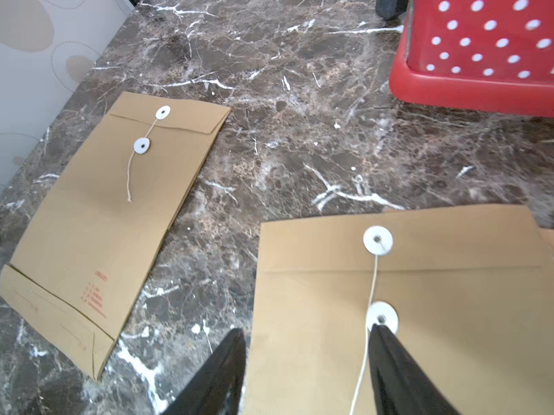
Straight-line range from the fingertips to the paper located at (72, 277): 374 mm.
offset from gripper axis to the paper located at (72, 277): Left by 310 mm / down by 125 mm.
